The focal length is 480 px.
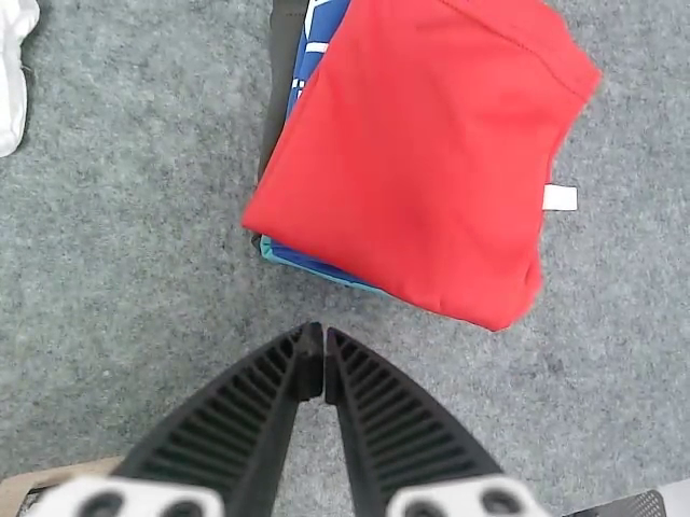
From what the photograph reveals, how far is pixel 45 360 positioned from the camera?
0.24 metres

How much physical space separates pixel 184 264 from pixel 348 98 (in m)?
0.12

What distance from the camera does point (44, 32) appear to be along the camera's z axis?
0.25 meters

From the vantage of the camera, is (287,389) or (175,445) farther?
(287,389)

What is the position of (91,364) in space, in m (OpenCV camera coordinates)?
(-0.134, 0.054, 0.248)

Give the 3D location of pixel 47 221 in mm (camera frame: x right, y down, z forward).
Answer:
(-155, -19, 246)

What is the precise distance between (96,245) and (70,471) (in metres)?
0.11

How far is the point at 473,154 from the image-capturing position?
0.25 meters

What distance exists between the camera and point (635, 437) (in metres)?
0.37

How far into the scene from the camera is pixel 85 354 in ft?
0.81

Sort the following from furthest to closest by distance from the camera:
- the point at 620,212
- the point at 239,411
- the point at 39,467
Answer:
the point at 620,212, the point at 39,467, the point at 239,411

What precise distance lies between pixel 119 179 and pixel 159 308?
7.2 centimetres

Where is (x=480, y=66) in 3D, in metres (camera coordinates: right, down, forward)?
(0.063, -0.098, 0.248)

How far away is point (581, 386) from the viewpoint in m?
0.35

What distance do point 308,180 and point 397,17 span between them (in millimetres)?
96

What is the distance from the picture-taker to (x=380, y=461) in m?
0.09

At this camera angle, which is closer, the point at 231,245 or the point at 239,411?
the point at 239,411

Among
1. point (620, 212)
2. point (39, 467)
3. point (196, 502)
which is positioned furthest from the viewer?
point (620, 212)

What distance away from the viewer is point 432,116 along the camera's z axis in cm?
24.5

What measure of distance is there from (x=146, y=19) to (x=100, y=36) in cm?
2.6

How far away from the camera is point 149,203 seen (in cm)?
26.2

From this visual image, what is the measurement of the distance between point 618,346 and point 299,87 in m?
0.30

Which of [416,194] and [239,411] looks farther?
[416,194]
